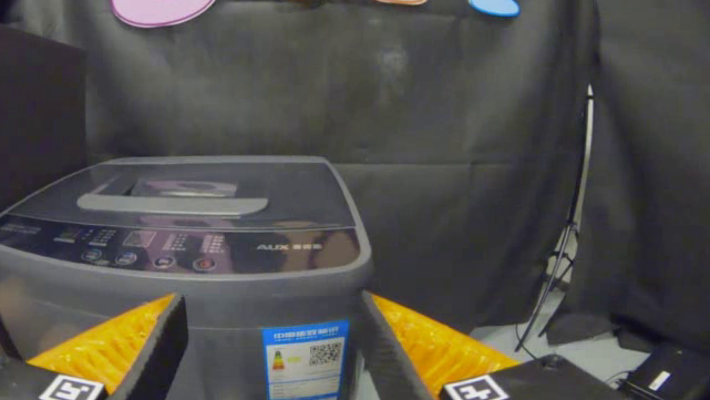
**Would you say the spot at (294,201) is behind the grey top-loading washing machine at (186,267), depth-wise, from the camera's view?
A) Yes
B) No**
A) Yes

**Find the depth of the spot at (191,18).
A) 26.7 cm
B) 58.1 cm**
B) 58.1 cm

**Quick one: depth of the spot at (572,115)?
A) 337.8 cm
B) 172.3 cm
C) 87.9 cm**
C) 87.9 cm

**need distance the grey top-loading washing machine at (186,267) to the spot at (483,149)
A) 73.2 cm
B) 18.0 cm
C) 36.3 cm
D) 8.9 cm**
A) 73.2 cm

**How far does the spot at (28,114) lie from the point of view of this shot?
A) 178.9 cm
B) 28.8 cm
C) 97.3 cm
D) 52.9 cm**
B) 28.8 cm

